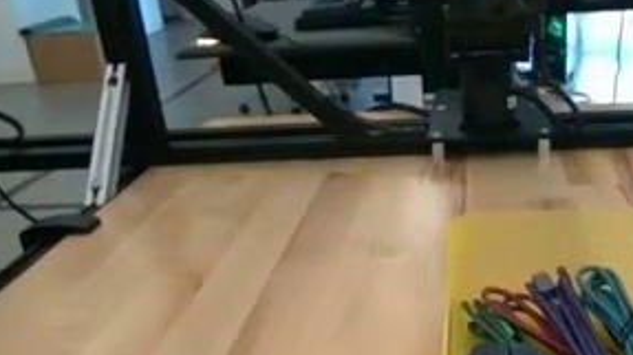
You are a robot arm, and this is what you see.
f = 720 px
farther from lens, the point at (327, 87) or the point at (369, 175): the point at (327, 87)
farther from lens, the point at (294, 36) or the point at (36, 23): the point at (36, 23)
farther from lens, the point at (71, 3) or the point at (320, 340): the point at (71, 3)
